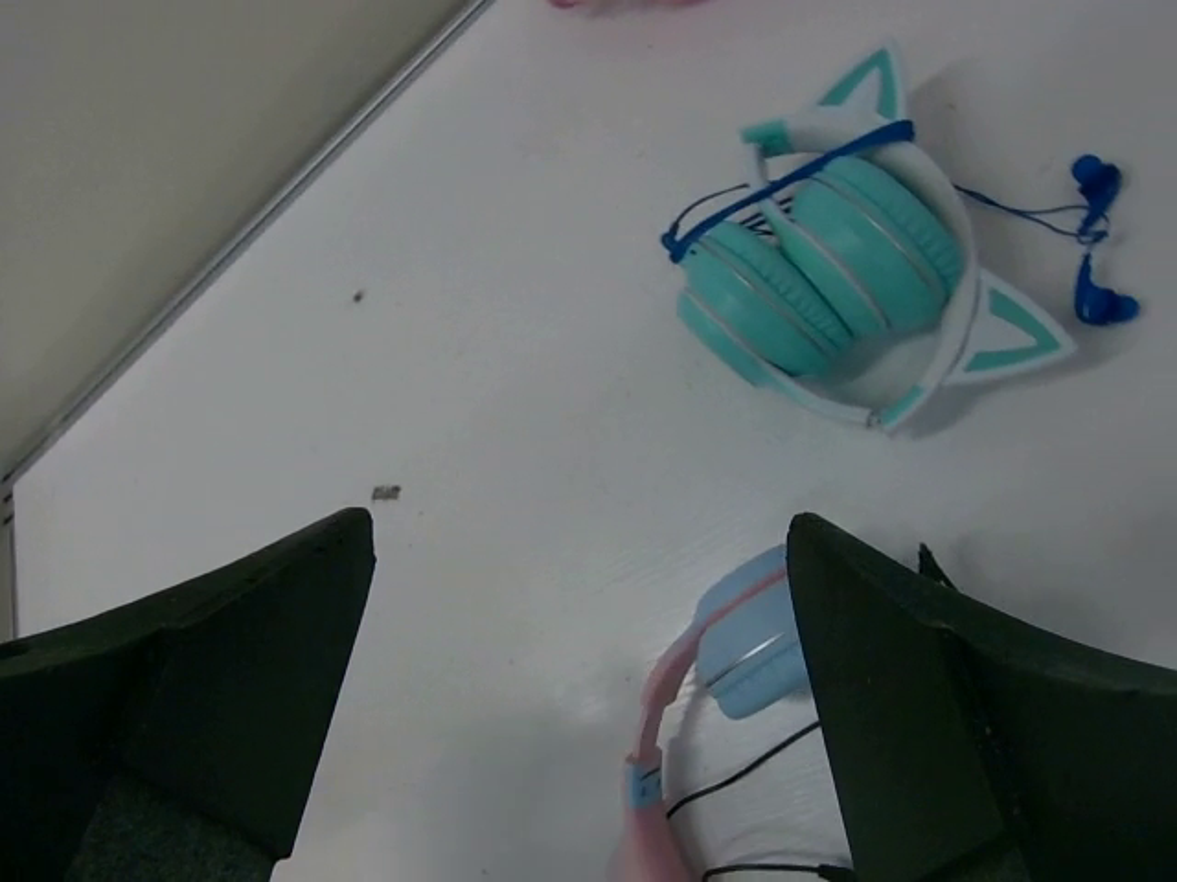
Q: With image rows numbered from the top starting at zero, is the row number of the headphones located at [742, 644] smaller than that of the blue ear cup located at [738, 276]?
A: no
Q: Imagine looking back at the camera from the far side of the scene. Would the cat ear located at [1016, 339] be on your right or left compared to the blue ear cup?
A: left
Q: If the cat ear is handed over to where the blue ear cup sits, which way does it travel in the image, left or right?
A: left
